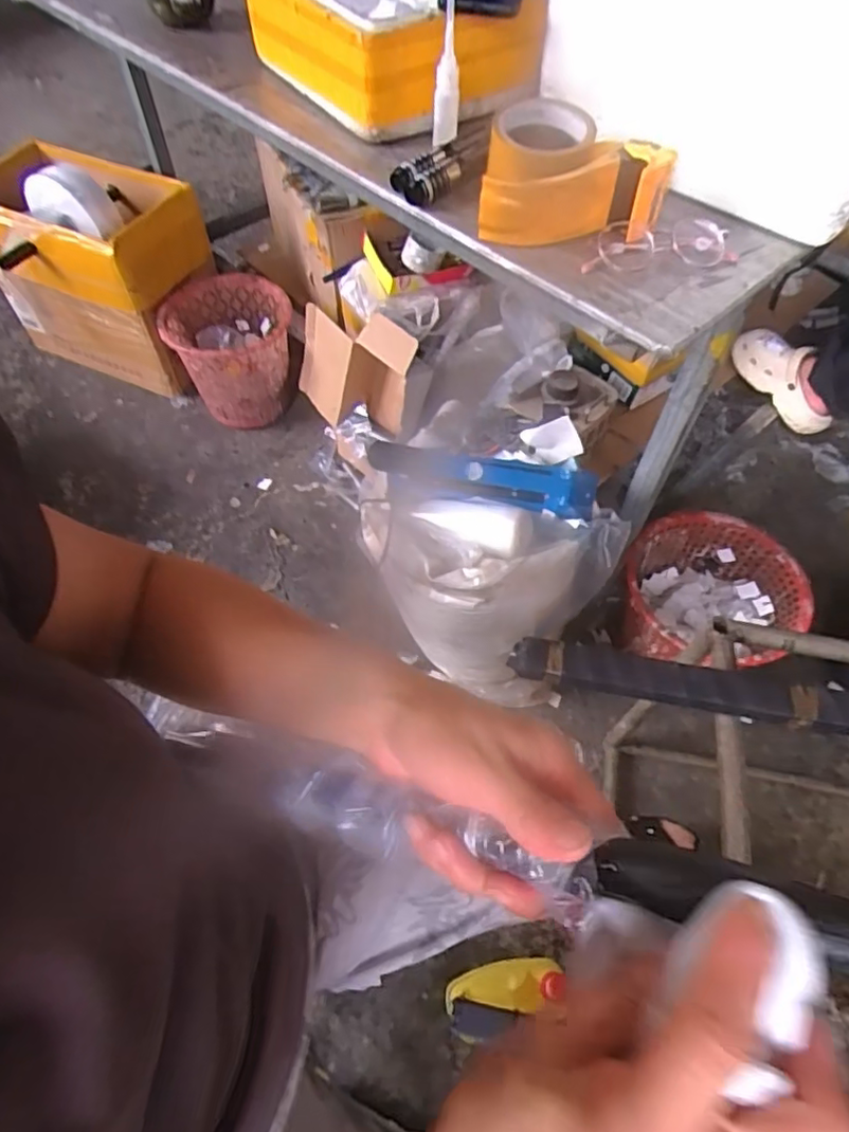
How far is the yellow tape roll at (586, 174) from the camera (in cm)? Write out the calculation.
Edge pixels: (484, 171), (674, 171)
Physical span ≈ 17.7 cm
Span in pixels = 674 - 484 = 190 px
Focal length ≈ 630 px
Distance from the camera = focal length * physical span / span in pixels = 630 * 17.7 / 190 = 58.7 cm
